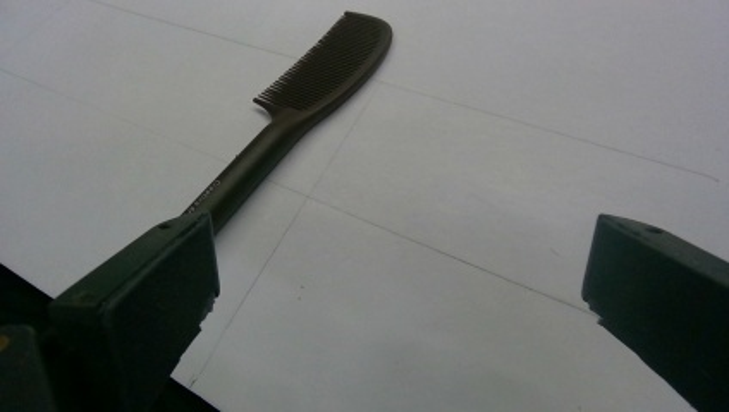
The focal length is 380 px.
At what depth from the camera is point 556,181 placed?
19.6 centimetres

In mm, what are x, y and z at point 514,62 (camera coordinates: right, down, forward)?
(96, -91, 237)

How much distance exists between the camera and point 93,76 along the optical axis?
10.93 inches

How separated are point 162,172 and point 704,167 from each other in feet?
0.983

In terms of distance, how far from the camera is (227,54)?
0.894ft

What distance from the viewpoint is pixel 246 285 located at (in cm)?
18.9

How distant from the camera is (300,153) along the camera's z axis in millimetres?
223

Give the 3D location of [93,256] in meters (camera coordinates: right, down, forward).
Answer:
(-0.150, 0.029, 0.206)

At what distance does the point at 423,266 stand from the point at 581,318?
0.238 feet

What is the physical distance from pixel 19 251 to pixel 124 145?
83mm

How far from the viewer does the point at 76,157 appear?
24.2 cm

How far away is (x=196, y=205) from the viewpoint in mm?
191

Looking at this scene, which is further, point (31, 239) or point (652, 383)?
point (31, 239)

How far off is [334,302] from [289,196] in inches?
2.60

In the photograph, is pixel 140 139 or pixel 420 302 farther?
pixel 140 139

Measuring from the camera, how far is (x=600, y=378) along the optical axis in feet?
0.503

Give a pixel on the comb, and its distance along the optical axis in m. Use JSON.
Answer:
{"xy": [284, 129], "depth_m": 0.218}
